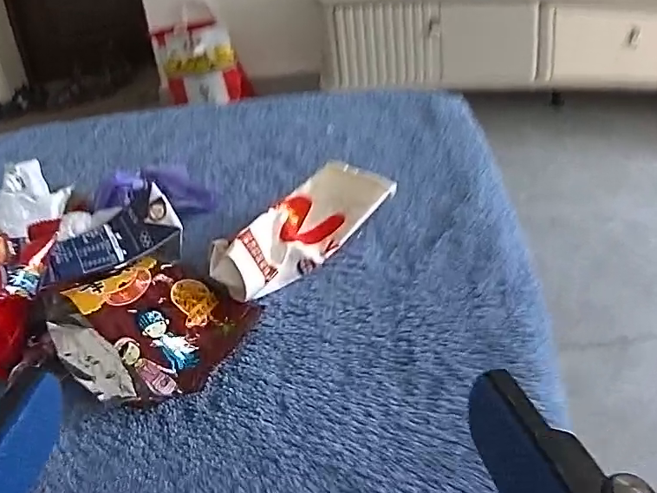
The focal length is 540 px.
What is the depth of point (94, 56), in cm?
242.3
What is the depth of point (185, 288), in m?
0.290
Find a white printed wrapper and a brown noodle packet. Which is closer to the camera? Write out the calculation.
White printed wrapper: pixel (299, 233), depth ≈ 32.0 cm
Brown noodle packet: pixel (165, 324), depth ≈ 26.7 cm
Comparison: 26.7 < 32.0
Closer to the camera: brown noodle packet
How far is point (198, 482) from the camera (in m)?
0.214
